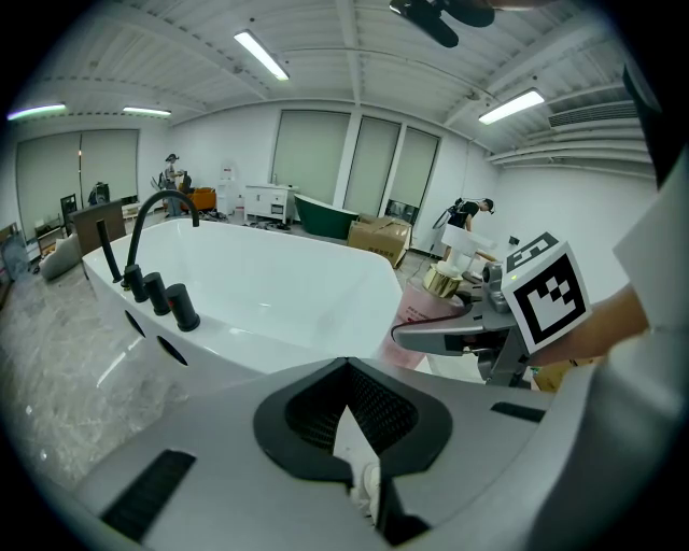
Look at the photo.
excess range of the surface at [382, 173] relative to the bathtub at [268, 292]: 213 cm
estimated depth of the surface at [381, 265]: 82 cm
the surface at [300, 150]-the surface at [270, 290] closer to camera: The surface at [270, 290]
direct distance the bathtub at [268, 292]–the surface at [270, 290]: 2 cm
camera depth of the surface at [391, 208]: 338 cm
